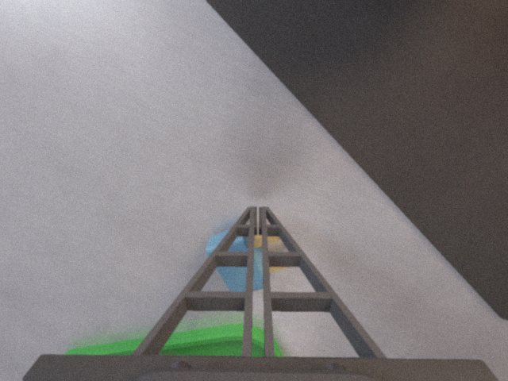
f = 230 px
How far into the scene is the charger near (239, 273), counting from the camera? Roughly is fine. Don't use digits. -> fifteen centimetres
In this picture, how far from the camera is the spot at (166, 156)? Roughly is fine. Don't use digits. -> fourteen centimetres
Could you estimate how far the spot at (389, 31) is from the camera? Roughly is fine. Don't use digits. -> ten centimetres
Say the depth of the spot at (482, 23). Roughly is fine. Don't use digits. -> ten centimetres
